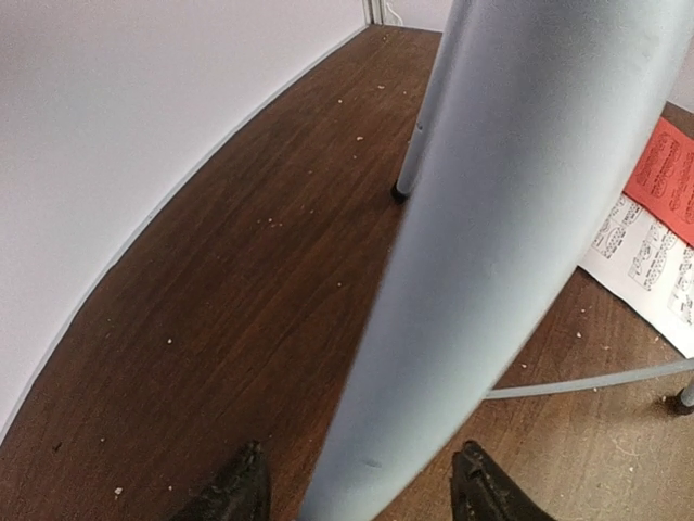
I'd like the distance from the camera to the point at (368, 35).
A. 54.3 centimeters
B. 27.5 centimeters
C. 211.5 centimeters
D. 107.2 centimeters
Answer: A
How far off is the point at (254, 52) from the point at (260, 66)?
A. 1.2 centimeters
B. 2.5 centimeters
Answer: B
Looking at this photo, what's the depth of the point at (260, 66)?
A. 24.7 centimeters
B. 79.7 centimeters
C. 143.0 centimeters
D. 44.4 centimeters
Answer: D
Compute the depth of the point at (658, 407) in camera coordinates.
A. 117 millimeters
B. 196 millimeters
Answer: B
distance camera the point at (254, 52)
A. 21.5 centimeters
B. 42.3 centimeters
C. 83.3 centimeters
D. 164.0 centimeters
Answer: B
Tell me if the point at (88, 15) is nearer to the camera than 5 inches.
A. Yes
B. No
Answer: B
